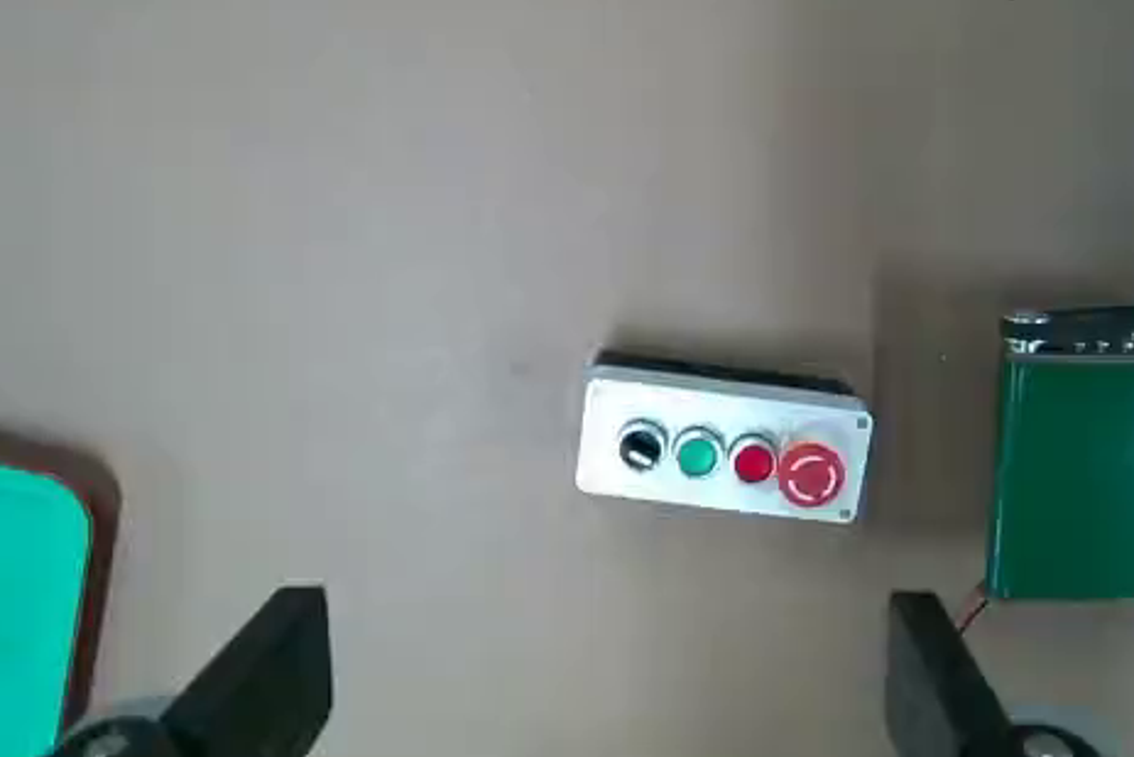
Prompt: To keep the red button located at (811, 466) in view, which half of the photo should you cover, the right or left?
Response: Left

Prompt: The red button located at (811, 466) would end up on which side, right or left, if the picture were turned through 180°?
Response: Left

